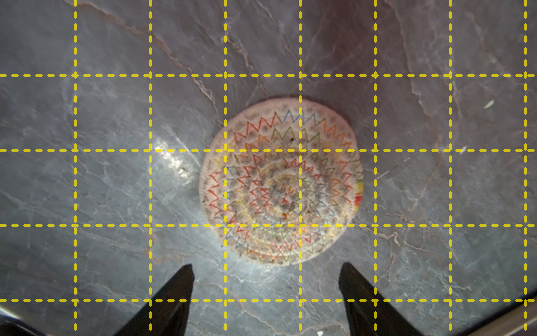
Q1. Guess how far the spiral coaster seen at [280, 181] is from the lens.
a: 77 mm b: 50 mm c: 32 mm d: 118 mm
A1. d

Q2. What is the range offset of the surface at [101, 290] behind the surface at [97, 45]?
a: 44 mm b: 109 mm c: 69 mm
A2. a

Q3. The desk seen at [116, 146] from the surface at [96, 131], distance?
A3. 12 mm

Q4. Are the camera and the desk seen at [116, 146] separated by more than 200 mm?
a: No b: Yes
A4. a

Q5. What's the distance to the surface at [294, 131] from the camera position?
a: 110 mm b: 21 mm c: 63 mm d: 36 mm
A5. a

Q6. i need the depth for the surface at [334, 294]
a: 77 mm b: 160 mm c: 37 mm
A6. b

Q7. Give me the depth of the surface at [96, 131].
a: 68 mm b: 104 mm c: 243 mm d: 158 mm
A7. b

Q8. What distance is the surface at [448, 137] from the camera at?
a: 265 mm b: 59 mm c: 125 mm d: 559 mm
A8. c

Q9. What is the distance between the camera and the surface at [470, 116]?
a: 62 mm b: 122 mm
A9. b

